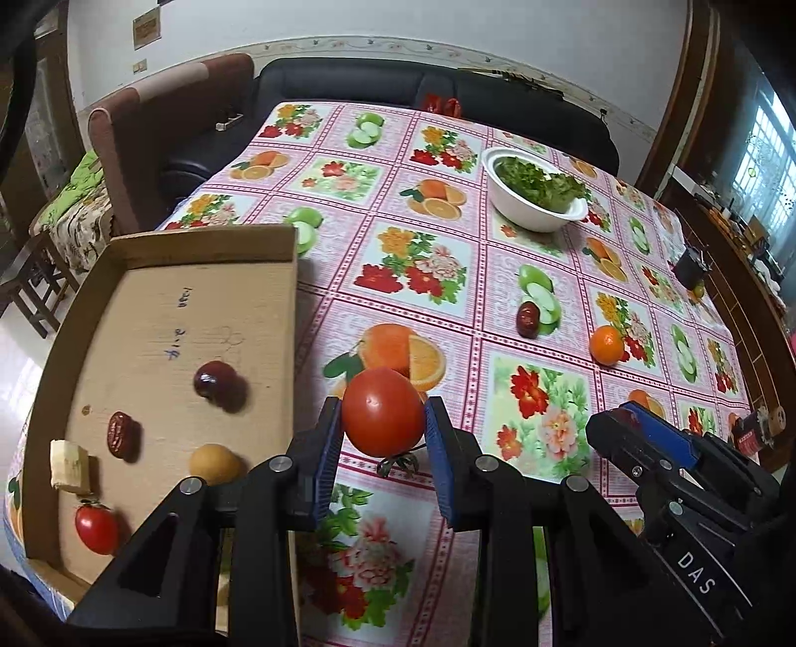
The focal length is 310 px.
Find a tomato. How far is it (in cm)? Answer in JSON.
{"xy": [382, 407], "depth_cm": 10.5}
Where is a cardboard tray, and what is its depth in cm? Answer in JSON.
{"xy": [219, 313], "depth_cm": 21.5}
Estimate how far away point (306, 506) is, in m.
0.067
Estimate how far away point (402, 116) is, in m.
0.401
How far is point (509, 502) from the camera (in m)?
0.061
